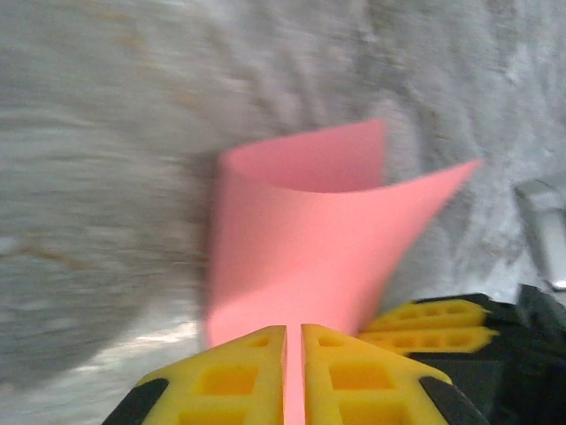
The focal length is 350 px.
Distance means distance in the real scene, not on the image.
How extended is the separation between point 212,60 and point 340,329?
0.130 m

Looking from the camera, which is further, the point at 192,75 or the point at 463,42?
the point at 463,42

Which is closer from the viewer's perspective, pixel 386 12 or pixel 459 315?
pixel 386 12

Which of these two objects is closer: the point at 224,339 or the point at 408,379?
the point at 408,379

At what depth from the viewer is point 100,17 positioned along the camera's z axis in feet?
0.234

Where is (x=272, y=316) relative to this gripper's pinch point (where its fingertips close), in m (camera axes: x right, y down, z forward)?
(-0.007, 0.004, 0.039)

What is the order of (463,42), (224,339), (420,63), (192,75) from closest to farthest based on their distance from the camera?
(192,75), (224,339), (420,63), (463,42)

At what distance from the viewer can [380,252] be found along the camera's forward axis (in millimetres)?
175

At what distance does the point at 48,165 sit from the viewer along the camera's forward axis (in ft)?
0.233

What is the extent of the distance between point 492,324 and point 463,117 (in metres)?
0.123

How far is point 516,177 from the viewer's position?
32.8cm

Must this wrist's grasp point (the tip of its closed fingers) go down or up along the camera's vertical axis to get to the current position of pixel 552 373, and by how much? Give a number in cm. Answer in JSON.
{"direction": "down", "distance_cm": 2.5}

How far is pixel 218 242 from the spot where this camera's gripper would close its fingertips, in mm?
36

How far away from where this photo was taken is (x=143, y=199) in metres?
0.087

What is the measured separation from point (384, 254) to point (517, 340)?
0.066 meters

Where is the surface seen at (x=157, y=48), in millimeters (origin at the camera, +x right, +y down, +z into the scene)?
(-30, -39, 81)

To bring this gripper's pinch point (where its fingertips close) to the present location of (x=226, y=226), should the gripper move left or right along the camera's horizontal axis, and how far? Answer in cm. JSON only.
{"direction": "left", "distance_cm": 2.0}

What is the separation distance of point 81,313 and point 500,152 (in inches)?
11.97

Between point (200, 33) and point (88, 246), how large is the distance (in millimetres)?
59

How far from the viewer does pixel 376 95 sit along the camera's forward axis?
0.144m

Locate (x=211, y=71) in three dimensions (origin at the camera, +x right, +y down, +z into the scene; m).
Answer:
(-0.020, -0.037, 0.091)

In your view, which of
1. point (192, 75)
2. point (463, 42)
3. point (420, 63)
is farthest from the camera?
point (463, 42)

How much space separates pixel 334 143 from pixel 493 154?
0.196 meters

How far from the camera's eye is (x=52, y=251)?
0.247 ft

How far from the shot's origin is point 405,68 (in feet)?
0.506

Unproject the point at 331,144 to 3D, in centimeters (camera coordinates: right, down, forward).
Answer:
(1.7, -2.6, 13.1)

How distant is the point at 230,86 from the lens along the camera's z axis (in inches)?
3.78
